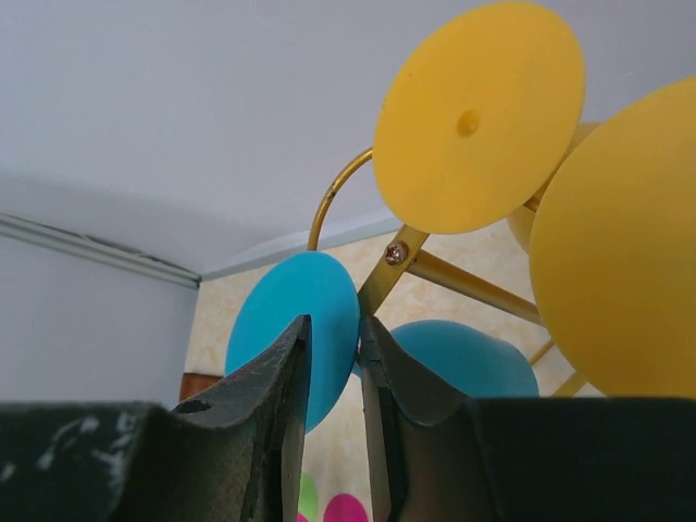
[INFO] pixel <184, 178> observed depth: 59.4cm.
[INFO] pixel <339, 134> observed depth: 47.6cm.
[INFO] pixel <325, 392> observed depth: 14.4cm.
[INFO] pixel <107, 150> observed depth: 53.9cm.
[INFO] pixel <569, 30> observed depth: 11.0cm.
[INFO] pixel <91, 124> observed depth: 49.0cm.
